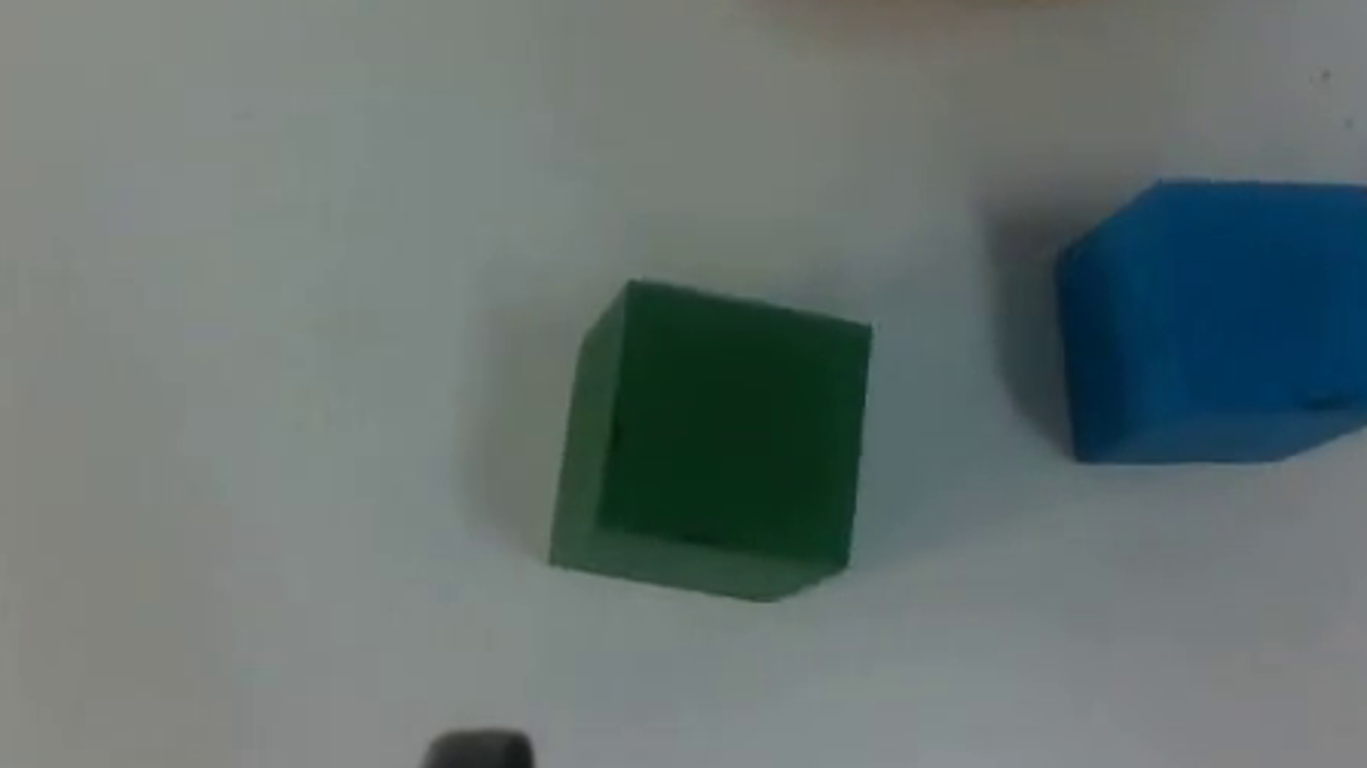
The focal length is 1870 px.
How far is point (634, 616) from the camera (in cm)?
39.0
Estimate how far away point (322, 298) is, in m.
0.396
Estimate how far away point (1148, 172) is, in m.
0.445
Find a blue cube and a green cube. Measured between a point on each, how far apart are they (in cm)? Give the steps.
Blue cube: pixel (1224, 319), depth ~ 38.1 cm
Green cube: pixel (711, 436), depth ~ 35.2 cm
Difference across the image ~ 10.8 cm
Depth difference = 38.1 - 35.2 = 2.9 cm
Total distance = sqrt(difference across the image**2 + depth difference**2) = sqrt(10.8**2 + 2.9**2) = 11.2 cm
